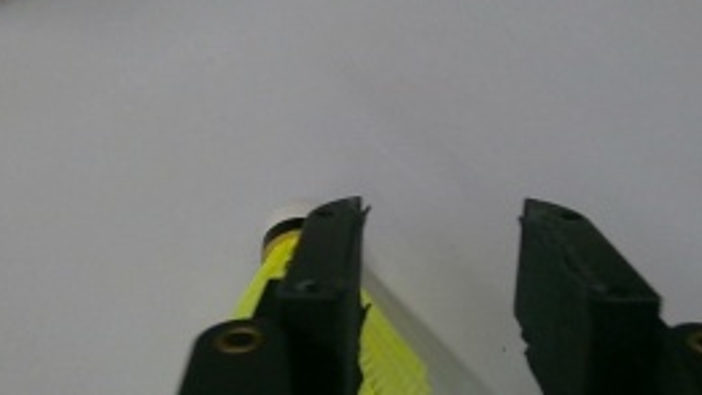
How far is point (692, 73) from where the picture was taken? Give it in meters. 0.240 meters, roughly.
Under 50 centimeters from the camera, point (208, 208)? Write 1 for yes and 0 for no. 1
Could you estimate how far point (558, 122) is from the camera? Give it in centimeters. The camera is 23.4 centimeters from point (558, 122).
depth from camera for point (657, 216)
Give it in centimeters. Looks like 20.4 centimeters.
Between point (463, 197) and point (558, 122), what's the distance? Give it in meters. Best guess: 0.054 meters.
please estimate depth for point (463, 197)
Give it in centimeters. The depth is 21.9 centimeters.
